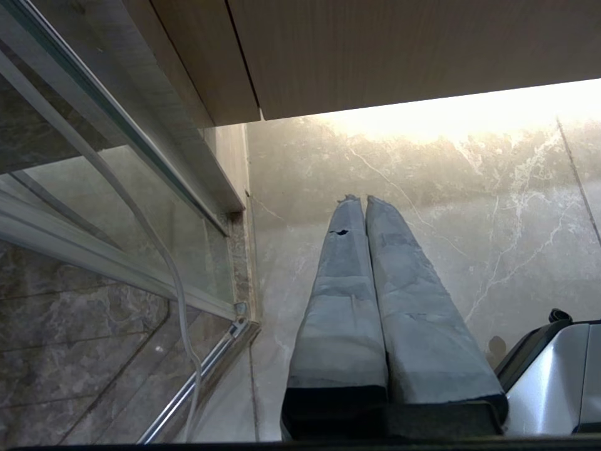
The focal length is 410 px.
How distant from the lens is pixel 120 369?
498mm

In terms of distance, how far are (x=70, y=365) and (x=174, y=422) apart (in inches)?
5.83

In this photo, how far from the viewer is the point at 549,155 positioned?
70.8cm

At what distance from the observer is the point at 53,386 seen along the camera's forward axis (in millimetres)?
495

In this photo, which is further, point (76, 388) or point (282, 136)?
point (282, 136)

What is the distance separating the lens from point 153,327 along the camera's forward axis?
514mm

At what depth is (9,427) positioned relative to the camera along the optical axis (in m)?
0.481

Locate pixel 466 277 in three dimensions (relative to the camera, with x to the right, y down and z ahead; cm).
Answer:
(27.6, 8.7, 65.3)

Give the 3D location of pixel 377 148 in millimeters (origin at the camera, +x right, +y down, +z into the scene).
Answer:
(144, -142, 746)

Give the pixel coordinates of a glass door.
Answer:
(83, 206)

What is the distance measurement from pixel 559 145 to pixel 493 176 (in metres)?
0.142

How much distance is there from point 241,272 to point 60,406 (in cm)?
28.0

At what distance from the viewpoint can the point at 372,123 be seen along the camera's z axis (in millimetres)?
765

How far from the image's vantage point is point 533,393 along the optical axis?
37.4 cm

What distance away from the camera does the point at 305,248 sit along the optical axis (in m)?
0.695

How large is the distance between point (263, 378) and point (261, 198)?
305mm

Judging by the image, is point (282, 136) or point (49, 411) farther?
point (282, 136)
